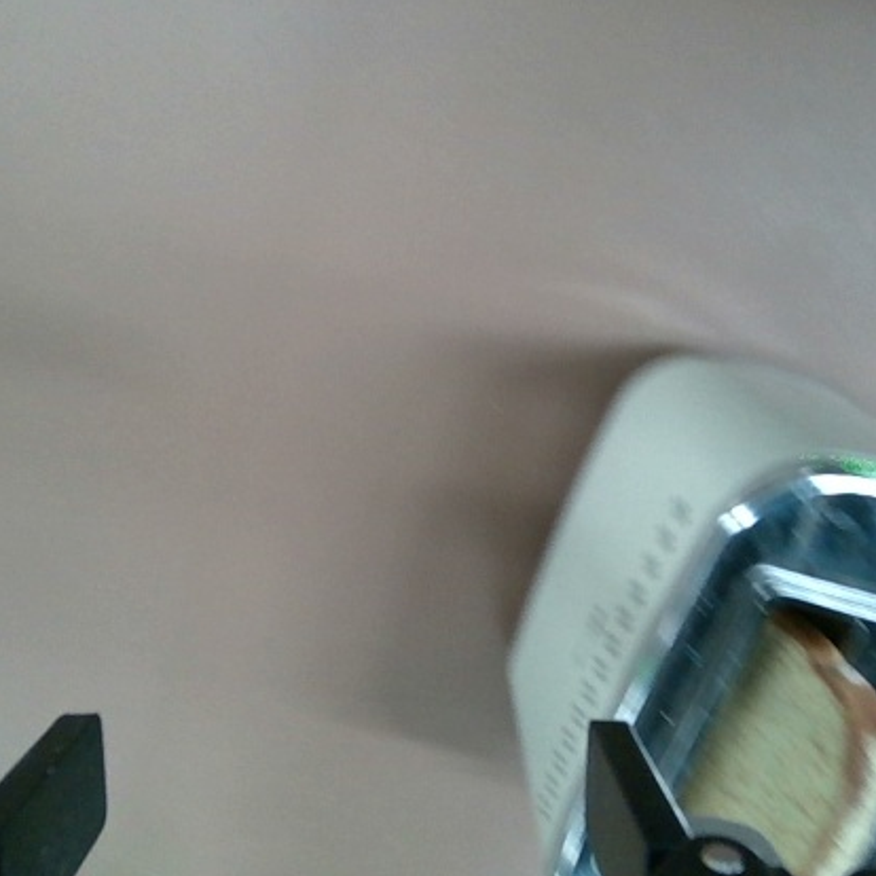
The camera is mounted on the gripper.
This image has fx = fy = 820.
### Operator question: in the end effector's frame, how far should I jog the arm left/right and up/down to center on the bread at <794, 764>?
15.4 cm to the right, 7.5 cm down

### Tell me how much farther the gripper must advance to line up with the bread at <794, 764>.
12.5 cm

